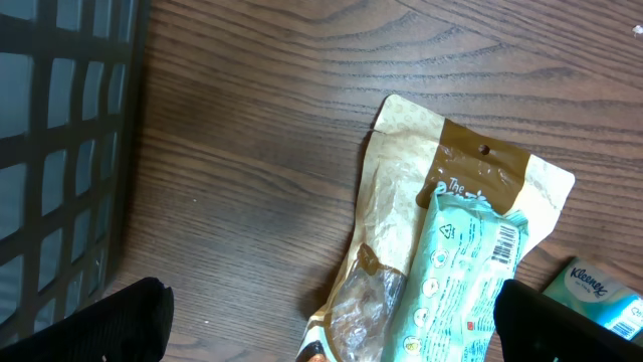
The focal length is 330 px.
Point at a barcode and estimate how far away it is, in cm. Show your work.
Position in the image: (507, 234)
Opposite edges: (501, 261), (510, 227)
Span in pixels = √((510 − 501)² + (261 − 227)²) = 35 px
True span ≈ 2.3 cm
Distance = focal length × true span / span in pixels = 330 × 2.3 / 35 = 21.7 cm
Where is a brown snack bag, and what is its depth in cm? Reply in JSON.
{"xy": [427, 154], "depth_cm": 21.4}
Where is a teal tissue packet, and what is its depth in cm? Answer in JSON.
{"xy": [584, 288], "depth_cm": 23.2}
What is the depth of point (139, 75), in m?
0.21
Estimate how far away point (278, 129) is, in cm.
22.5
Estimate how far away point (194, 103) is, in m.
0.22
